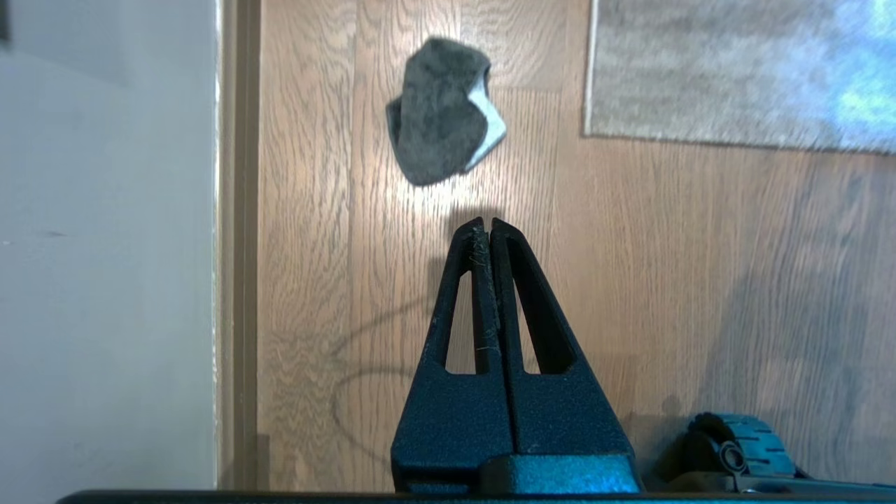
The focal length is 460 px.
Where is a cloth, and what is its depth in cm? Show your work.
Location: (440, 131)
Edges: (425, 41), (458, 173)
Apparent size = √((458 − 425)² + (173 − 41)²) = 136 px
Real size ≈ 15.3 cm
Depth = focal length × real size ÷ apparent size = 460 × 15.3 ÷ 136 = 51.8 cm
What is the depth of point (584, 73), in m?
0.55
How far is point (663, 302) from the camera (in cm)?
58.9
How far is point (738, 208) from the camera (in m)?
0.57
